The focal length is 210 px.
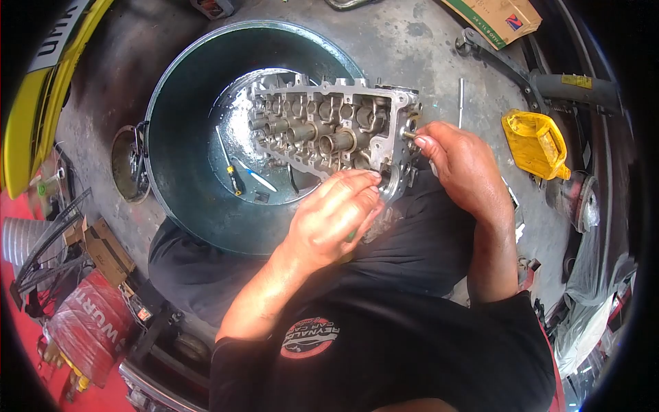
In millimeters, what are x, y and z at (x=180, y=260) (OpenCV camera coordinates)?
(-274, 93, 343)

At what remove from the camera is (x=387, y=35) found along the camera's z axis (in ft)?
1.57

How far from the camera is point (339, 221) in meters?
0.19

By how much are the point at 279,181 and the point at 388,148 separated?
48.1cm

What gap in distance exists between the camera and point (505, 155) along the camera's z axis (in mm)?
598

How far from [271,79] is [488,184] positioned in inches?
20.93

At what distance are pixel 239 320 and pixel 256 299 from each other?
55 mm

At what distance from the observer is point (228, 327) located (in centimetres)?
28.5

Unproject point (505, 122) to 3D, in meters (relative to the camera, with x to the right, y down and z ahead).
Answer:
(0.716, -0.349, 0.517)

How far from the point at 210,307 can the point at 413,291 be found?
1.274ft

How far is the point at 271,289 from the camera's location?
0.869 feet

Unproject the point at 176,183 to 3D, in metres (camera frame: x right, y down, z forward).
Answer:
(-0.417, -0.085, 0.509)

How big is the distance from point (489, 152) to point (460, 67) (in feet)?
2.09

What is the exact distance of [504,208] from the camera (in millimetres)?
160

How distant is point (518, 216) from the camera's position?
59.5 centimetres

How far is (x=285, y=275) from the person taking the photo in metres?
0.26

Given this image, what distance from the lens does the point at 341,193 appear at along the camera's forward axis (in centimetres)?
20.4

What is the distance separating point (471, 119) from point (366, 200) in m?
0.70
